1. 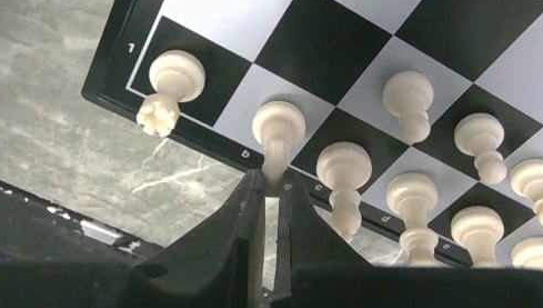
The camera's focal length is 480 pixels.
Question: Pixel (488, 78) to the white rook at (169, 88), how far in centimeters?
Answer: 10.0cm

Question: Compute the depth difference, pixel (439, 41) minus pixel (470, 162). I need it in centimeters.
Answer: -3.0cm

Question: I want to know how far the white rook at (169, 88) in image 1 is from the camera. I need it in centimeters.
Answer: 15.0cm

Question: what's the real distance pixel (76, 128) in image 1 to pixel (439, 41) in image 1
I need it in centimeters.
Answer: 14.8cm

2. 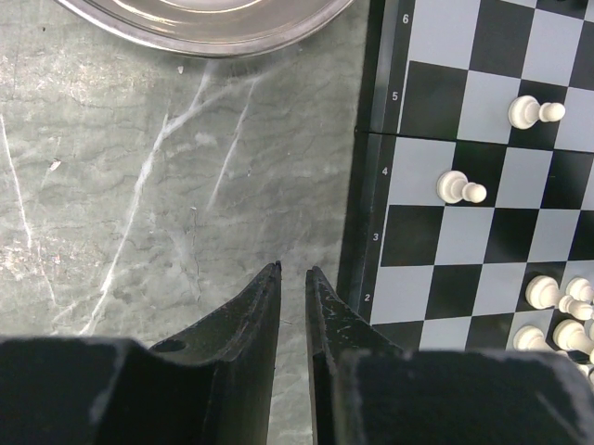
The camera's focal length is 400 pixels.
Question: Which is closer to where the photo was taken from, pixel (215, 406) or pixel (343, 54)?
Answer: Pixel (215, 406)

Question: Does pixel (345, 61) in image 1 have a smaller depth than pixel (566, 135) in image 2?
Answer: Yes

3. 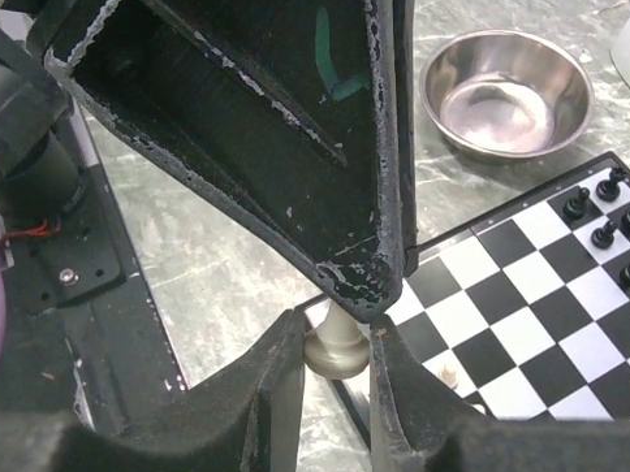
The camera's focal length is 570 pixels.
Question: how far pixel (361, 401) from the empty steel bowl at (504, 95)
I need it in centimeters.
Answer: 30.0cm

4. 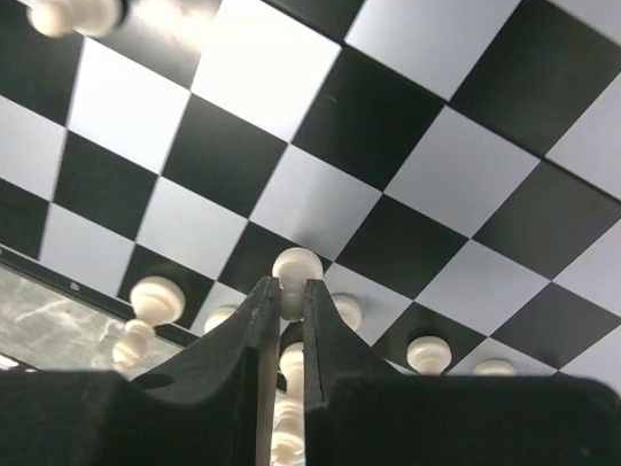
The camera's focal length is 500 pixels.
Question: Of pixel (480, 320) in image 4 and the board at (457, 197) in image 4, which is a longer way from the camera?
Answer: Pixel (480, 320) in image 4

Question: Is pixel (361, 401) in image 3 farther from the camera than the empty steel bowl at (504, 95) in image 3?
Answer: No

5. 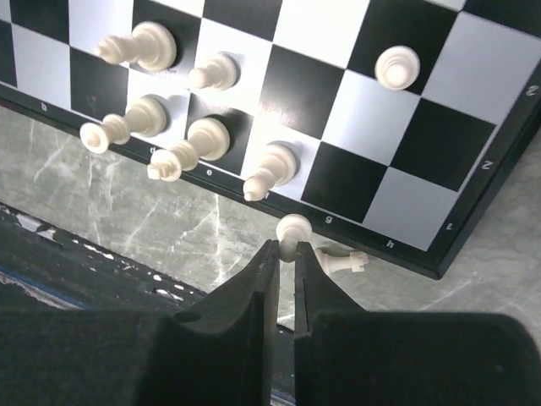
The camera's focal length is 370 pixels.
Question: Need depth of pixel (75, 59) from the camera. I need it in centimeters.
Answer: 18.1cm

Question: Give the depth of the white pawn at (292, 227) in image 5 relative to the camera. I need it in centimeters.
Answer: 15.3cm

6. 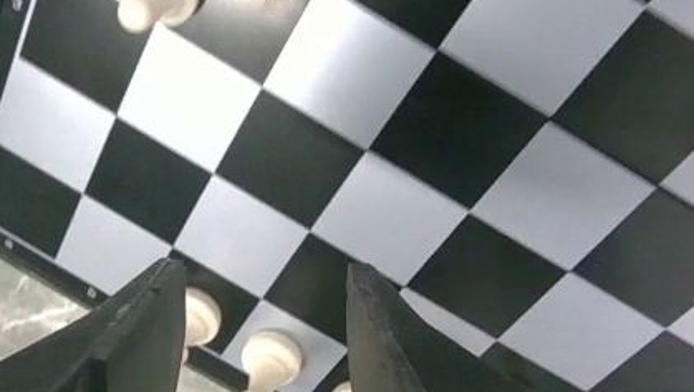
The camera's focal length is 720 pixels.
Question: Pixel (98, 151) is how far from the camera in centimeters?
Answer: 20.4cm

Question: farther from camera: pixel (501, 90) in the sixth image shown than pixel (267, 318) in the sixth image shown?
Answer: No

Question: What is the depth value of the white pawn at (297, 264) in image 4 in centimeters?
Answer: 15.3cm

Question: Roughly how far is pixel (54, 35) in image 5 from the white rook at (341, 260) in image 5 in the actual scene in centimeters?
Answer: 17.9cm

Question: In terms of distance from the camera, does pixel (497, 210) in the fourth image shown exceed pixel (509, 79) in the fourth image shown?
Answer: Yes

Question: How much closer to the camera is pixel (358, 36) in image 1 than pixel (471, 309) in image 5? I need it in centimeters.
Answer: 5.0cm

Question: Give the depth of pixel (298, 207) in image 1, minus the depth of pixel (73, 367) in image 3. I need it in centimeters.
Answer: -28.6cm

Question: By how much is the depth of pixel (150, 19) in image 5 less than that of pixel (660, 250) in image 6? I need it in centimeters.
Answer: 2.8cm

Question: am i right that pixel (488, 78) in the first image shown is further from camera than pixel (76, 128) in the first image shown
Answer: No

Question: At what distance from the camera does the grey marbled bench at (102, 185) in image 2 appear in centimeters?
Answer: 16.7cm

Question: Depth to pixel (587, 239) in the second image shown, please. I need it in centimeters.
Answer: 23.4cm

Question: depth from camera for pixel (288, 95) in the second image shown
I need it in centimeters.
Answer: 17.9cm

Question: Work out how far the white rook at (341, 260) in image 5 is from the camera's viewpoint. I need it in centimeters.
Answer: 20.0cm

